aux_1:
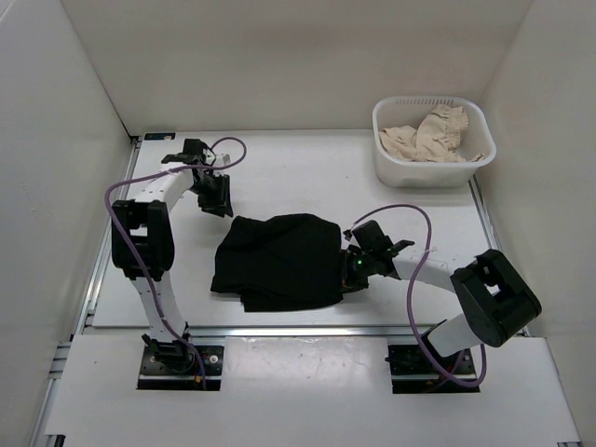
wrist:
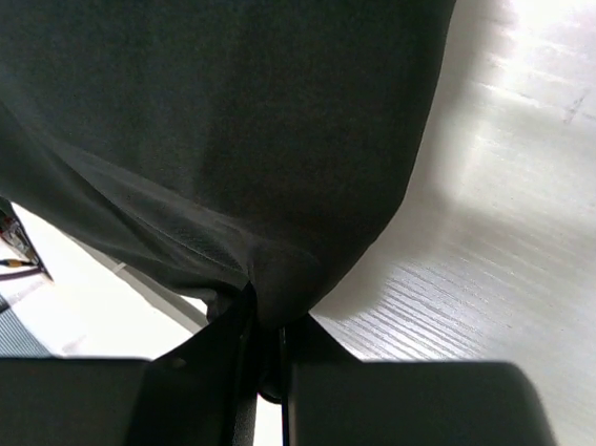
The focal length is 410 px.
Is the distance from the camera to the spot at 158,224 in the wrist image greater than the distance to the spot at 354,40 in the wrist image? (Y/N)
Y
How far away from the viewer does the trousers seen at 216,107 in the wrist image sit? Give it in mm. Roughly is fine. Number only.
101
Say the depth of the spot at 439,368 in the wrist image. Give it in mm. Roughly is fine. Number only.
33
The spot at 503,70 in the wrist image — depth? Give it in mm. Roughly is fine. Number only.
75
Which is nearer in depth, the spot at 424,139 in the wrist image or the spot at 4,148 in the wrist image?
spot at 424,139 in the wrist image
